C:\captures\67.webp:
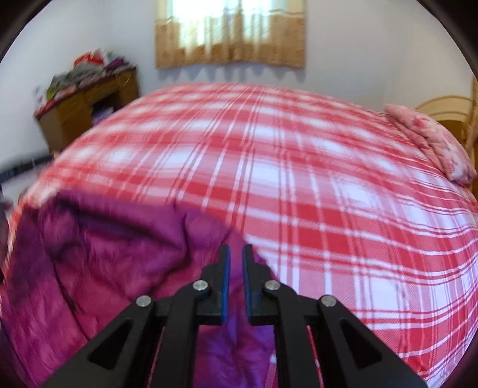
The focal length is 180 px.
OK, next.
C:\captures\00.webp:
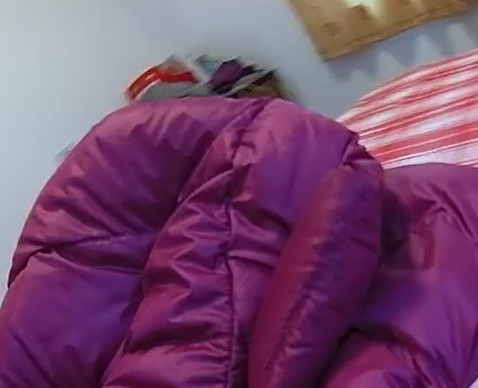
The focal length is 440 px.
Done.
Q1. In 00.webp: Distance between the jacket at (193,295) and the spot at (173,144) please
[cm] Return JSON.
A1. {"value_cm": 7.1}

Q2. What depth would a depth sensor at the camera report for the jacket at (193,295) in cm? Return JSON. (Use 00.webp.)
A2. {"value_cm": 14.1}

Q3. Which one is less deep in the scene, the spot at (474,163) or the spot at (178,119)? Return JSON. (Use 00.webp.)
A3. {"value": "spot at (178,119)"}

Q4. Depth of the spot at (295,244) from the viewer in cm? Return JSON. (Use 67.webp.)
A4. {"value_cm": 20.7}

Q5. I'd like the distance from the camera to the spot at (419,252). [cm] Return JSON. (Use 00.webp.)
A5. {"value_cm": 11.7}

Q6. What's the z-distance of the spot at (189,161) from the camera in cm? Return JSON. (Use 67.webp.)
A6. {"value_cm": 32.9}

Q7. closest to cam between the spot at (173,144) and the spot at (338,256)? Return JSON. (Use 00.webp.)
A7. {"value": "spot at (338,256)"}

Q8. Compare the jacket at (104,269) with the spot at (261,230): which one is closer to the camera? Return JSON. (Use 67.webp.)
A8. {"value": "jacket at (104,269)"}

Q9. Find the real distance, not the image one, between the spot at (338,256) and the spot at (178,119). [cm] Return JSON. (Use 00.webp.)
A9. {"value_cm": 10.9}

